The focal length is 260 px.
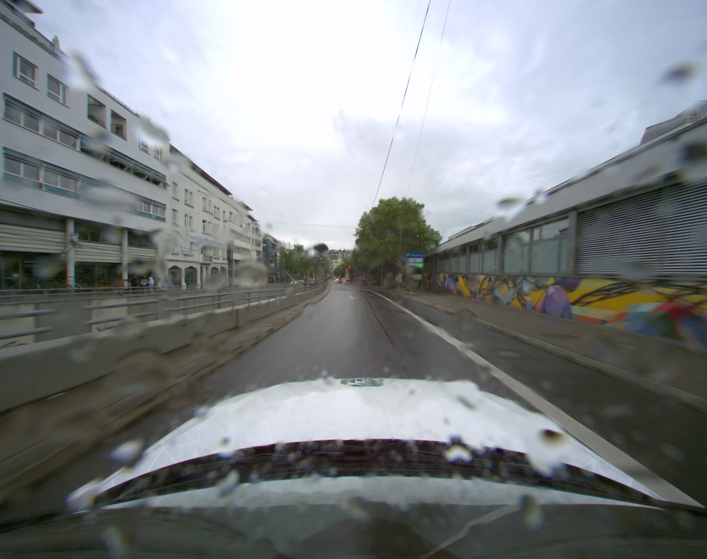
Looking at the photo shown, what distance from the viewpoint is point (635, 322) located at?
294 inches

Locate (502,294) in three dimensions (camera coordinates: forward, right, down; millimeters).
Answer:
(15892, 8630, 953)

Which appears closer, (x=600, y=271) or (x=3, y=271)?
(x=600, y=271)

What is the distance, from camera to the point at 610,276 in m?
8.26

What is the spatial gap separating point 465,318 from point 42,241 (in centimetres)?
2952

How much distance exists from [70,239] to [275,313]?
73.8ft

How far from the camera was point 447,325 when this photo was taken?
8.66 meters

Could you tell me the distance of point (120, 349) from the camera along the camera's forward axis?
404 centimetres

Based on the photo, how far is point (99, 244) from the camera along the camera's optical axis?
24.1 m

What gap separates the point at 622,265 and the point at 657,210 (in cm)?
171

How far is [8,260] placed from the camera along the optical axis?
18.5m

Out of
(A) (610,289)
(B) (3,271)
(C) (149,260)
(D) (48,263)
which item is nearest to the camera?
(A) (610,289)

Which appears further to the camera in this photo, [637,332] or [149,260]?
[149,260]

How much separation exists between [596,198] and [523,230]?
546cm

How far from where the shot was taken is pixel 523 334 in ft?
22.7

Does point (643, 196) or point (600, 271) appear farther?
point (600, 271)

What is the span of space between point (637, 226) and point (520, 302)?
21.6 feet

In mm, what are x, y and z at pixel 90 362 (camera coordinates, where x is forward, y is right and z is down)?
(3588, -3628, 1138)

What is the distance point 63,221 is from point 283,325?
24742 millimetres

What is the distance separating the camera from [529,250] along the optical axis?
1329 cm

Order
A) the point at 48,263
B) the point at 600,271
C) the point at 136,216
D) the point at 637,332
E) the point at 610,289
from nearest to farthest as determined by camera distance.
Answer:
the point at 637,332, the point at 610,289, the point at 600,271, the point at 48,263, the point at 136,216

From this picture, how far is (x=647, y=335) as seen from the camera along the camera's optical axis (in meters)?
6.74

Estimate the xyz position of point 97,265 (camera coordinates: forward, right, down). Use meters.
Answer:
(24.75, -24.45, -1.17)
